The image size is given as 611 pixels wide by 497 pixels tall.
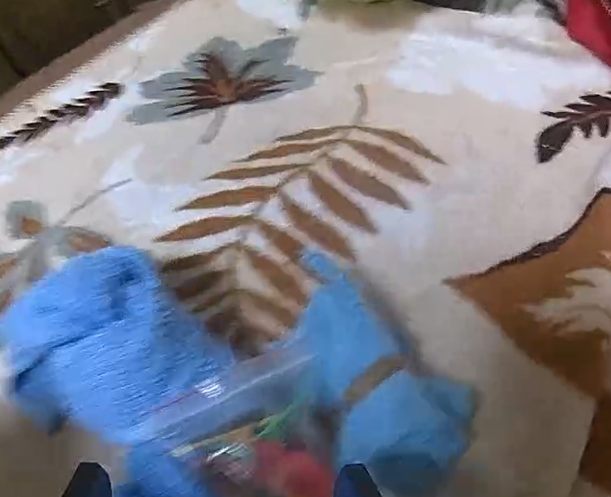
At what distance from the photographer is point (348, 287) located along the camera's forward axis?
16.7cm

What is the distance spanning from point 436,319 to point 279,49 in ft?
0.817

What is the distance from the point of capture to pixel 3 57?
788mm

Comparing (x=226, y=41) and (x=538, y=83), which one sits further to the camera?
(x=226, y=41)

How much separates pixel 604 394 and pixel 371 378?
86mm

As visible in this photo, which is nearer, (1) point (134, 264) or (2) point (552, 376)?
(2) point (552, 376)

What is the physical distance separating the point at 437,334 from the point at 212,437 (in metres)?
0.089

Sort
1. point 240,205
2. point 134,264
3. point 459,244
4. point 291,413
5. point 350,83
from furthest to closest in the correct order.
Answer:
point 350,83 → point 240,205 → point 459,244 → point 134,264 → point 291,413

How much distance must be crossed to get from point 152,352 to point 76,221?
17.5cm

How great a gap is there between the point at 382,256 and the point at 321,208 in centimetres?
4.0

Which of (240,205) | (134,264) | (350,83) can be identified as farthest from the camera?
(350,83)

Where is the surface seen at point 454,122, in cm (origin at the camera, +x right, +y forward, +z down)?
(7.7, 24.5, -6.6)

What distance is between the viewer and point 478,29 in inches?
10.57

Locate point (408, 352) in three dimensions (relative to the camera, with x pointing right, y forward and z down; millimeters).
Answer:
(38, 177, 36)

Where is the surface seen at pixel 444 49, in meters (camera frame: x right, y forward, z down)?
(0.085, 0.276, -0.120)

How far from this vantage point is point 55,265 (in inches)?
10.43

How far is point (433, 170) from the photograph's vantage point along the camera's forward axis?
9.08 inches

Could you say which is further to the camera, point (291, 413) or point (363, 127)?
point (363, 127)

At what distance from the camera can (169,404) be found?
0.482 ft

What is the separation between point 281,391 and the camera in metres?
0.146

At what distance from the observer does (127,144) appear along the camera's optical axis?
33.4cm

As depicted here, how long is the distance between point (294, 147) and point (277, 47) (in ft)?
0.422

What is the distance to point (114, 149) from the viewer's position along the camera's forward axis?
335 millimetres
